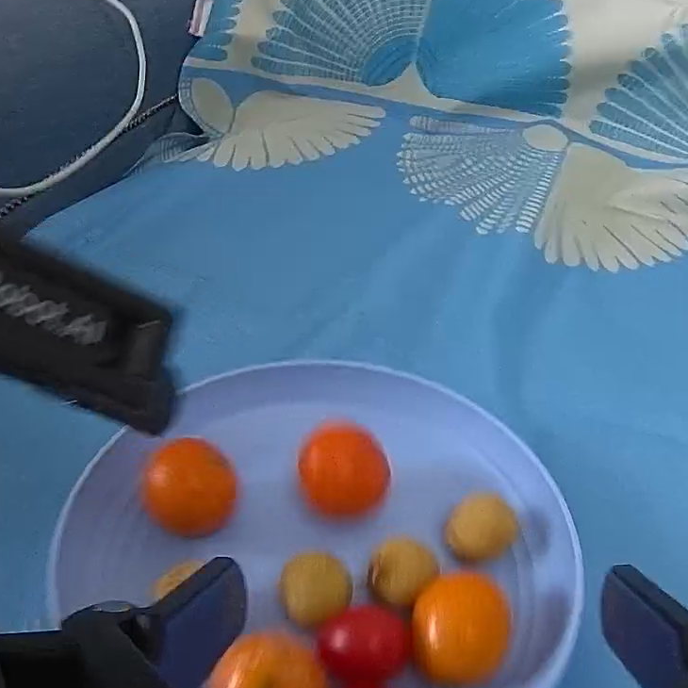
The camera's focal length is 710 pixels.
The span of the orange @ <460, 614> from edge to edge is 32 mm.
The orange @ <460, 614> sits 221 mm from the camera.
